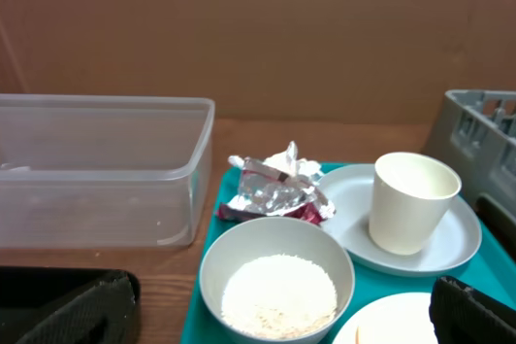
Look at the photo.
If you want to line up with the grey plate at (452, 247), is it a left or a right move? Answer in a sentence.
Relative to the end effector, the grey plate at (452, 247) falls on the right.

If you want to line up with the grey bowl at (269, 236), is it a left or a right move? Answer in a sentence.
Relative to the end effector, the grey bowl at (269, 236) falls on the left.

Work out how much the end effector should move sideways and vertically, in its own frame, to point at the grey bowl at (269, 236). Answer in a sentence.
In the gripper's frame, pointing the fingers straight at the grey bowl at (269, 236) calls for a shift of 0.5 in to the left and 4.4 in down.

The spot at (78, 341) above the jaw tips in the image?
No.

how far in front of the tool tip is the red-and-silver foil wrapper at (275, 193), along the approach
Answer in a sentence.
The remaining forward travel before the fingers are even with the red-and-silver foil wrapper at (275, 193) is 9.0 in.

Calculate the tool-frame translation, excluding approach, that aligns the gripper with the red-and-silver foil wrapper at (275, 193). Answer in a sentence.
Aligning the claw with the red-and-silver foil wrapper at (275, 193) in the gripper's frame takes 0.3 in to the left and 3.8 in down.

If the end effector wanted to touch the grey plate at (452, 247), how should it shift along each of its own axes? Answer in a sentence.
In the gripper's frame, the offset from the fingertips to the grey plate at (452, 247) is 7.2 in to the right, 5.7 in down and 7.8 in forward.

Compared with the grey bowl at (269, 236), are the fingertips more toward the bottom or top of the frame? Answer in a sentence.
The fingertips are closer to the bottom edge than the grey bowl at (269, 236).

